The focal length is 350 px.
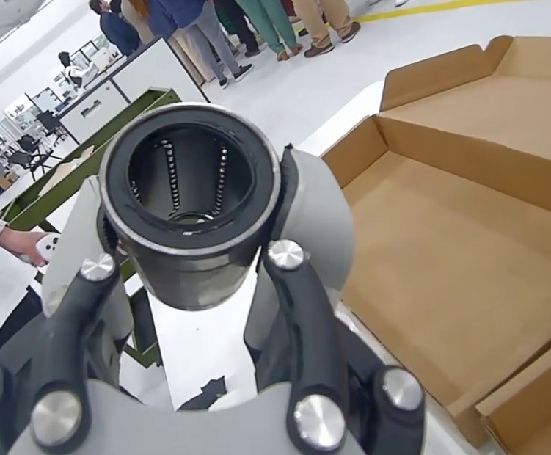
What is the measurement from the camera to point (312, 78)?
2.602 m

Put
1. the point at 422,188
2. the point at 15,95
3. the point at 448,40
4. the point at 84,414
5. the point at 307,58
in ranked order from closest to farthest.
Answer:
the point at 84,414, the point at 422,188, the point at 448,40, the point at 307,58, the point at 15,95

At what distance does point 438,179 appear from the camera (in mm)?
462

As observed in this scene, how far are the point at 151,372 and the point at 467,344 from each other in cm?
138.8

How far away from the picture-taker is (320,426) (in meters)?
0.063

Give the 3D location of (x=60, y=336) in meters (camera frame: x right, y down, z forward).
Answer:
(-0.044, 0.023, 0.067)

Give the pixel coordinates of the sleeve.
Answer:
(191,204)

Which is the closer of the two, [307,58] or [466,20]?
[466,20]

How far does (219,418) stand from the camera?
0.063m

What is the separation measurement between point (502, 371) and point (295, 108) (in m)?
2.326

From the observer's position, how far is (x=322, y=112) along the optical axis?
7.021ft

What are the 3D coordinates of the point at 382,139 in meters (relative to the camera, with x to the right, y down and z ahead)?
(0.149, -0.126, 0.529)

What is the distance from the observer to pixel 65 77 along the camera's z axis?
466.8 cm

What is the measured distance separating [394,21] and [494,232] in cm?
259.0

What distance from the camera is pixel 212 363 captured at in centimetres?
46.8

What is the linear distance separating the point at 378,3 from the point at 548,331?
332.0 cm

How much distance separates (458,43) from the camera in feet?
6.042

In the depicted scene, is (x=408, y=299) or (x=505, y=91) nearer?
(x=408, y=299)
